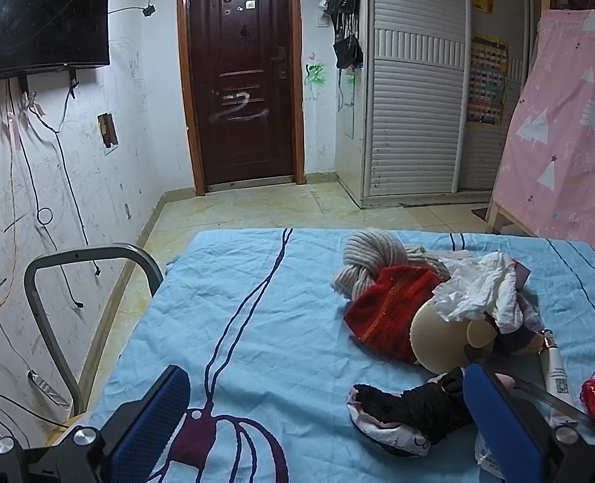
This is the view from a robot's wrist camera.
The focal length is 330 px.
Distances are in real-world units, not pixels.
distance the spot at pixel (x=315, y=1) to the spot at pixel (x=395, y=219) = 1.76 m.
Euclidean the spot at pixel (x=423, y=158)–the spot at pixel (x=207, y=65) = 1.74 m.
depth at the spot at pixel (x=395, y=219) = 2.09 m.
distant one of the spot at pixel (x=207, y=65), the spot at pixel (x=88, y=64) = The spot at pixel (x=207, y=65).
larger camera distance the spot at pixel (x=423, y=158) or the spot at pixel (x=122, y=227) = The spot at pixel (x=423, y=158).
Euclidean the spot at pixel (x=88, y=64)–the spot at pixel (x=122, y=227) = 0.92 m.
the spot at pixel (x=94, y=364) depth value = 1.09 m.
